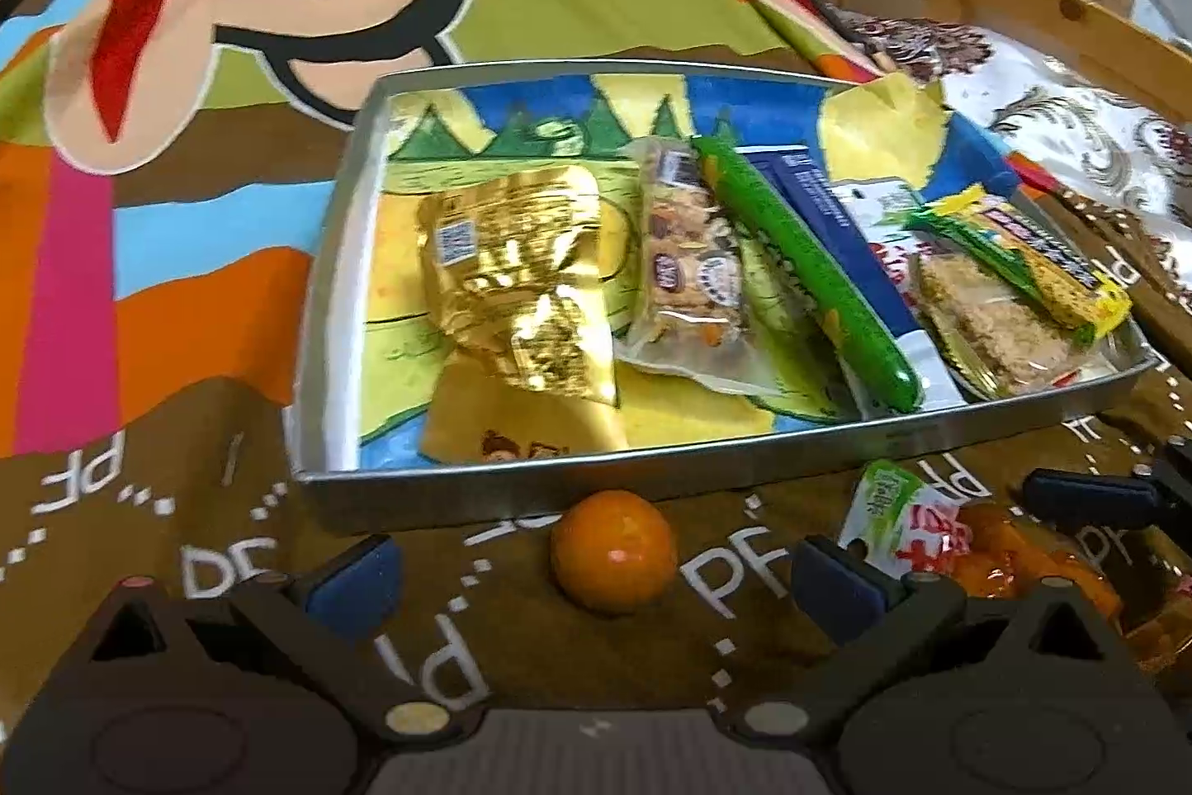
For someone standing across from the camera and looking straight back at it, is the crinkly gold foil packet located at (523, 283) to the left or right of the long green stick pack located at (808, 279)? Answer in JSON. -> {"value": "right"}
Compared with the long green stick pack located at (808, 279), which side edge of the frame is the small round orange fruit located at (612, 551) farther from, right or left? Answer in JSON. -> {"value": "right"}
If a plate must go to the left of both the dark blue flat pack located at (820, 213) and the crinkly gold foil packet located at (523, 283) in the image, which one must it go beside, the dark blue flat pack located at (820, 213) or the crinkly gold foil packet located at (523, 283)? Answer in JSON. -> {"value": "the crinkly gold foil packet"}
